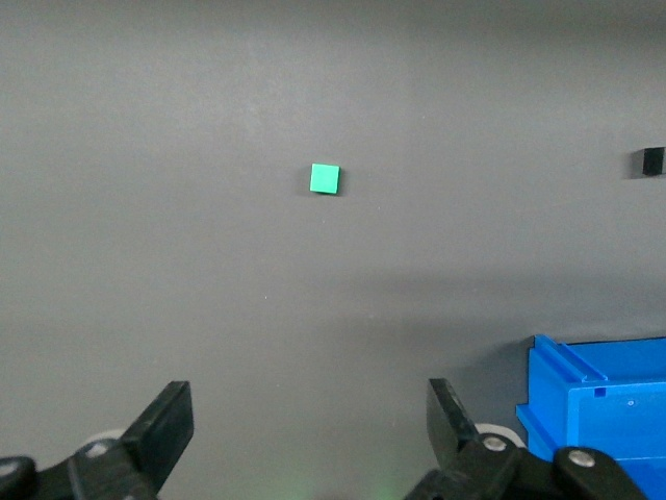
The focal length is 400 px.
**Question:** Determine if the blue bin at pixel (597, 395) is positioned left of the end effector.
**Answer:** no

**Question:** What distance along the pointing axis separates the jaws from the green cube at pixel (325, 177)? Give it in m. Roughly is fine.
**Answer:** That'd be 0.38 meters.

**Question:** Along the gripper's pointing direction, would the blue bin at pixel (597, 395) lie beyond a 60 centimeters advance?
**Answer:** no

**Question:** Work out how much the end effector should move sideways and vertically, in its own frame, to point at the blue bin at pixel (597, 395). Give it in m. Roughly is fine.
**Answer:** You'd move 0.31 meters right and 0.13 meters down.

